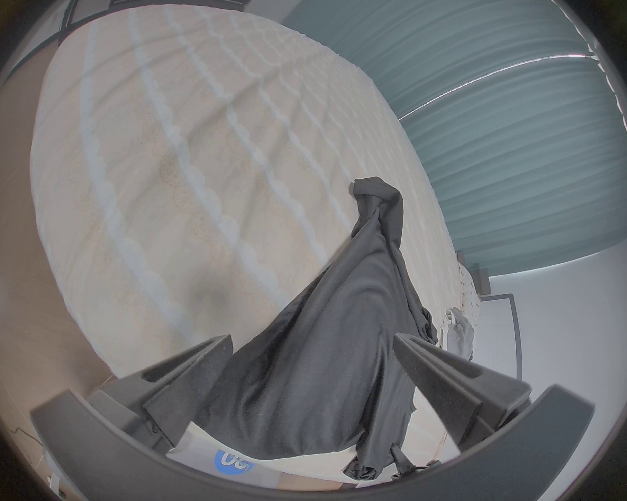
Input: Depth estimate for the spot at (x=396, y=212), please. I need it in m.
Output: roughly 0.29 meters
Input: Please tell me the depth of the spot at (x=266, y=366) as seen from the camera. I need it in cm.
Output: roughly 12 centimeters
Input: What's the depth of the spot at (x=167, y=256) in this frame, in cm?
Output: roughly 11 centimeters
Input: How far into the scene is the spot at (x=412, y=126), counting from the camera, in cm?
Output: roughly 112 centimeters
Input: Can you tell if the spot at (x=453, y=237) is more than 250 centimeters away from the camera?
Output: no
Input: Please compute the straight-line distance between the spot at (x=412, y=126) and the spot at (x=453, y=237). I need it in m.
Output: roughly 1.06 meters
